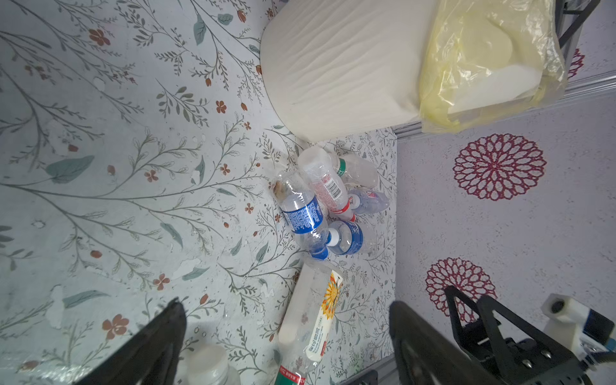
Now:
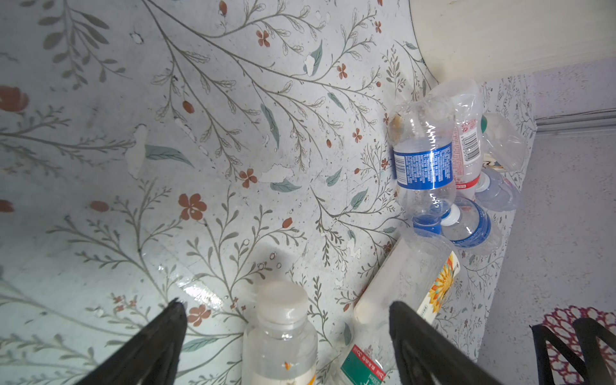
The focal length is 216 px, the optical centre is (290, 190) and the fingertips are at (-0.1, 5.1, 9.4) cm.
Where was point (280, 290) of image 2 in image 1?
[204, 358]
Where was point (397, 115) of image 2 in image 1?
[278, 181]
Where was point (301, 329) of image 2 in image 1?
[225, 380]
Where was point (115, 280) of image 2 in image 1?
out of view
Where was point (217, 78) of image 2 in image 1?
[117, 222]
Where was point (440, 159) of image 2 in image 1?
[309, 212]
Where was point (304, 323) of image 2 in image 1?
[226, 375]
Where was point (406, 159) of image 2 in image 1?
[288, 215]
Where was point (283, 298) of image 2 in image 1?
[205, 365]
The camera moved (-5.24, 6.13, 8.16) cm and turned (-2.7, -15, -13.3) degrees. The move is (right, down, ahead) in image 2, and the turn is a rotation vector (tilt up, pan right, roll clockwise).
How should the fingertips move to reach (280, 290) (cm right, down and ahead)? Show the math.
Same point in image 1: (204, 358)
Lens distortion: small, but non-square pixels can throw off triangulation
Depth ≈ 16.8 cm
Right of the camera ≈ -0.7 cm
Down from the camera ≈ 7.3 cm
Offset = (right, down, depth) - fingertips = (-0.7, 7.3, 16.8) - (-0.1, 5.1, 9.4) = (-0.6, 2.2, 7.4) cm
Is that point where the fingertips would close? no
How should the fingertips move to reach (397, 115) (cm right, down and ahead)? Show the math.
Same point in image 1: (278, 181)
Lens distortion: small, but non-square pixels can throw off triangulation
Depth ≈ 25.6 cm
Right of the camera ≈ 12.8 cm
Down from the camera ≈ -8.4 cm
Offset = (right, down, depth) - fingertips = (12.8, -8.4, 25.6) - (-0.1, 5.1, 9.4) = (12.9, -13.5, 16.2) cm
Is that point where the fingertips would close? no
